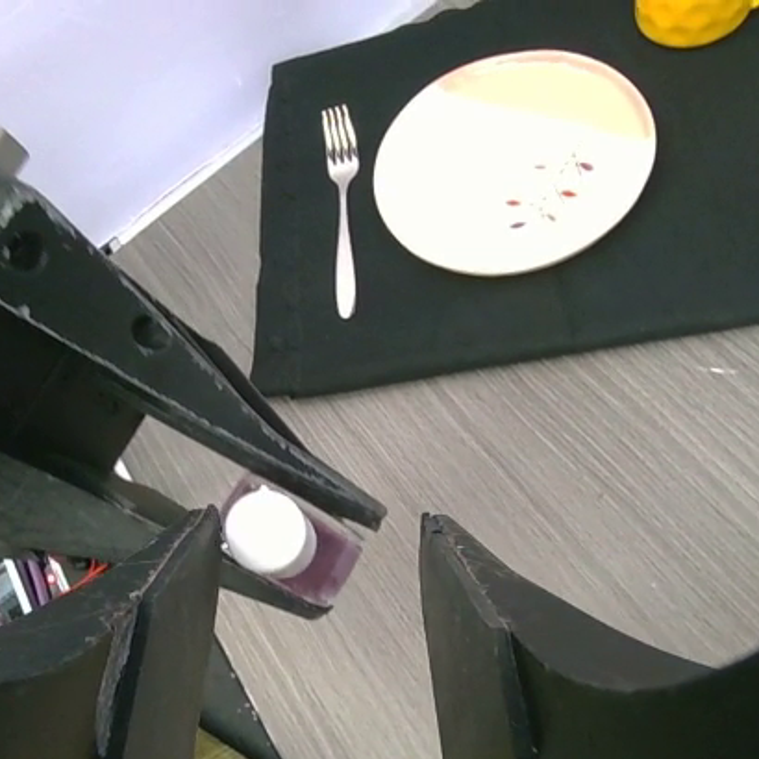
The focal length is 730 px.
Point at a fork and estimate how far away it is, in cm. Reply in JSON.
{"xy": [335, 119], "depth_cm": 62.0}
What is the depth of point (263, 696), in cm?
47.7
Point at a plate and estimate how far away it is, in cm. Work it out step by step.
Location: (521, 156)
Edges: (375, 186), (656, 139)
Size in pixels = √((656 − 375)² + (186 − 139)²) = 285 px
Actual size ≈ 20.8 cm
Distance = focal length × actual size / size in pixels = 730 × 20.8 / 285 = 53.3 cm
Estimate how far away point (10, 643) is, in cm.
7.9
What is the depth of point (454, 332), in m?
0.518
